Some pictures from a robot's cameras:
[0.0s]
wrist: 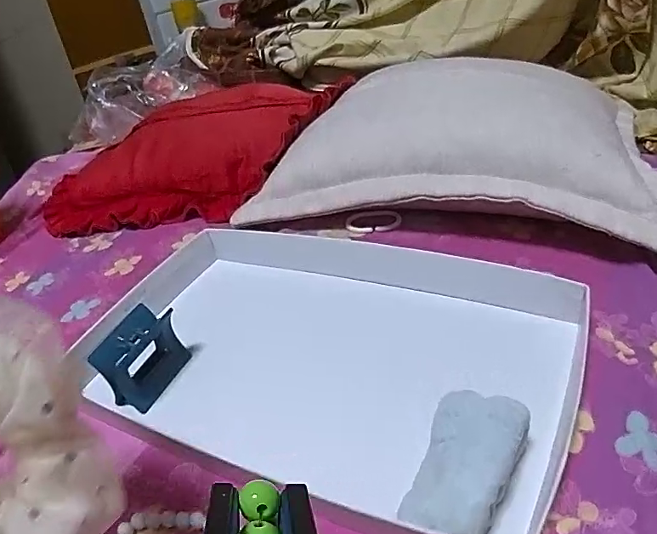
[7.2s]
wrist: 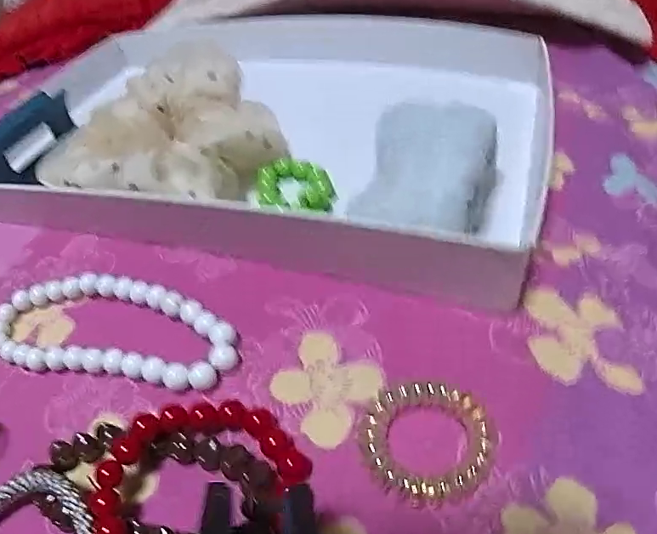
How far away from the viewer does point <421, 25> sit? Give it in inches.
Looks like 12.5 inches.
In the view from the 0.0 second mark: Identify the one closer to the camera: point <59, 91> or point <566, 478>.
Point <566, 478>.
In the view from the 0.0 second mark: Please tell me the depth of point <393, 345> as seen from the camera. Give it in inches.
Its depth is about 14.2 inches.
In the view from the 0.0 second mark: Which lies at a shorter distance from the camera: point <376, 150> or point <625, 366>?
The closer one is point <625, 366>.
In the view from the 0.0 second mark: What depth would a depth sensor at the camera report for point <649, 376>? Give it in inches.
The depth is 11.8 inches.
